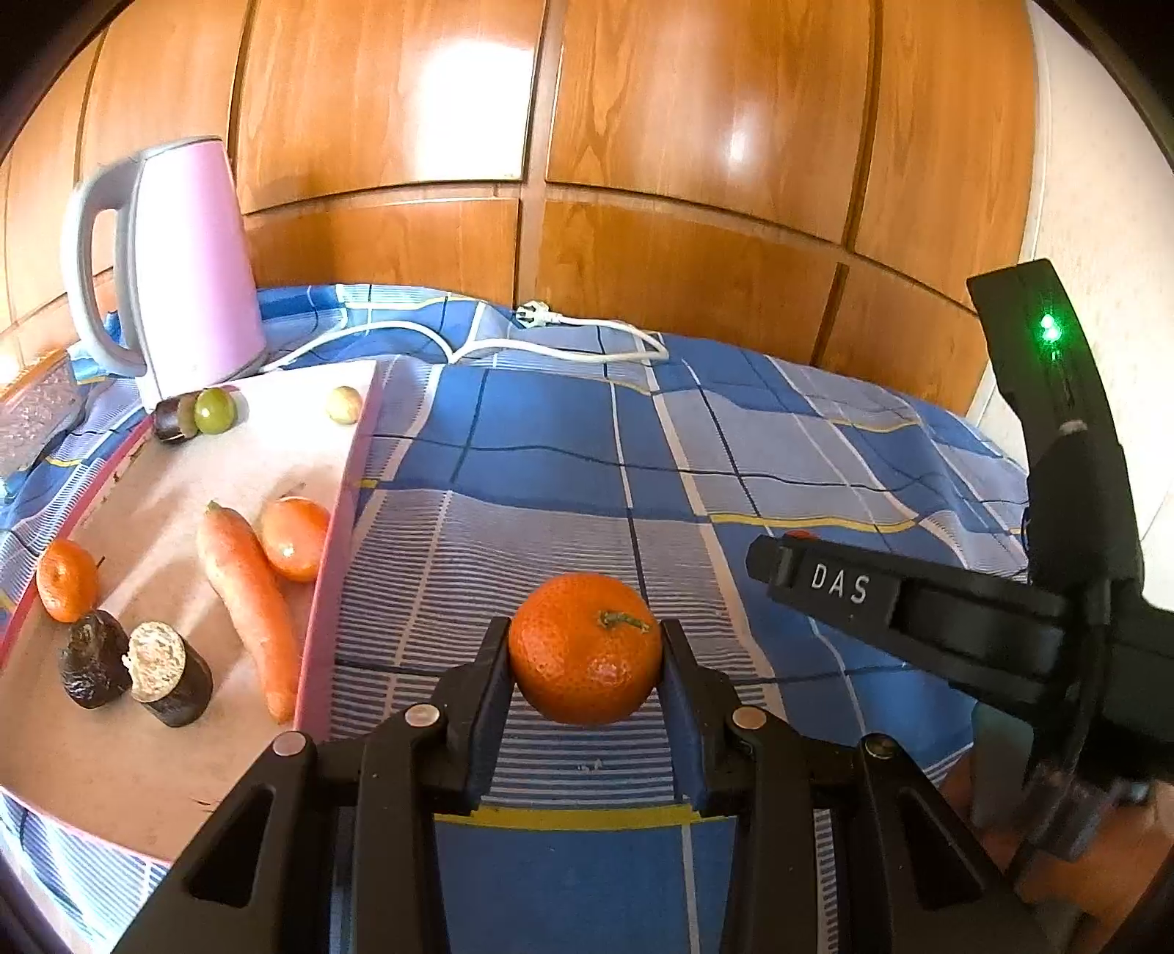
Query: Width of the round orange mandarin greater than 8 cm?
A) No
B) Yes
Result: A
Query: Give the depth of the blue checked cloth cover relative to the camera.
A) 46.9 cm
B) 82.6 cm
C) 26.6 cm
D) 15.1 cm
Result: C
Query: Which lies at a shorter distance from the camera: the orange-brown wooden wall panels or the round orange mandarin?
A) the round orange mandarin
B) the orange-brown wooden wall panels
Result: A
